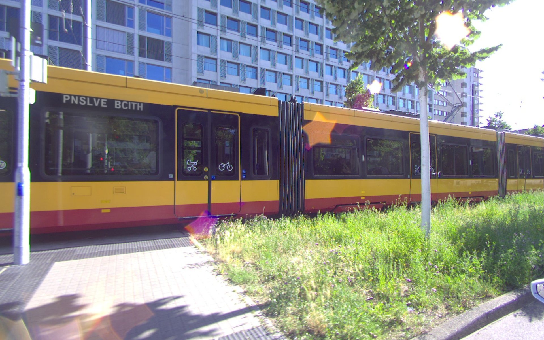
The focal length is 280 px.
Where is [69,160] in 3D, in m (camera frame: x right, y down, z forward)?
(-3.93, -0.21, 5.37)

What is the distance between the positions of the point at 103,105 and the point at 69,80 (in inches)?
26.6

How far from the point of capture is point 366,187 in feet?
28.8

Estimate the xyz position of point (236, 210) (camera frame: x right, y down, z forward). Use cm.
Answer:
(-91, 90, 676)

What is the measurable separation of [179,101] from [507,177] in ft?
48.9

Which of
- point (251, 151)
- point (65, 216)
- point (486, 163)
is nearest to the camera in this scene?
point (65, 216)

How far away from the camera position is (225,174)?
21.7ft

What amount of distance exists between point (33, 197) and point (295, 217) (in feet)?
17.9

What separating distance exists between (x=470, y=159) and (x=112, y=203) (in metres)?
14.4

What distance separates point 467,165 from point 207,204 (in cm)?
1120

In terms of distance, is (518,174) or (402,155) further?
(518,174)

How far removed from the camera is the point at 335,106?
8287 mm

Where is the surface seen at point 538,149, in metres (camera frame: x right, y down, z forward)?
(14.22, -1.17, 15.00)

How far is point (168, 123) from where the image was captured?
599cm

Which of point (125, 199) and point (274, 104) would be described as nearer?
point (125, 199)

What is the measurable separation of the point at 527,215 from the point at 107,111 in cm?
1036

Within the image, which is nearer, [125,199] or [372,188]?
[125,199]

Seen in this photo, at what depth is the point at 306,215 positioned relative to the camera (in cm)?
760

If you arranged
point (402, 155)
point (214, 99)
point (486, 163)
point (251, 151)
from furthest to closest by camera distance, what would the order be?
point (486, 163) → point (402, 155) → point (251, 151) → point (214, 99)

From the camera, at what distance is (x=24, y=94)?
4132 millimetres

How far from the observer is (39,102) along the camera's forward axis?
5.04m

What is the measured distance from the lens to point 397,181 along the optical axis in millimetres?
9462

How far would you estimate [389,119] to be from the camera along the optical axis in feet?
30.8
